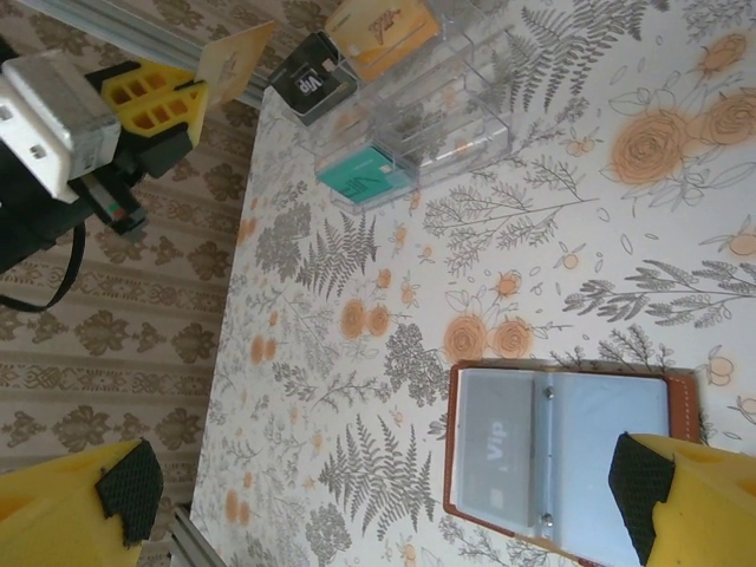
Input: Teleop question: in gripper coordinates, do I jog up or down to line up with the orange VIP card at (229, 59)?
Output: up
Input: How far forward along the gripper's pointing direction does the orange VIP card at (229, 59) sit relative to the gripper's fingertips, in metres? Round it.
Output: 0.25 m
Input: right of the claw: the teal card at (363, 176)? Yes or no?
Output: no
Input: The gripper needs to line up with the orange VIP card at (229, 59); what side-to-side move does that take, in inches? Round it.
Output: left: 4 in
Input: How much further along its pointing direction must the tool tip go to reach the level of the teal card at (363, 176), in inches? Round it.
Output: 14 in
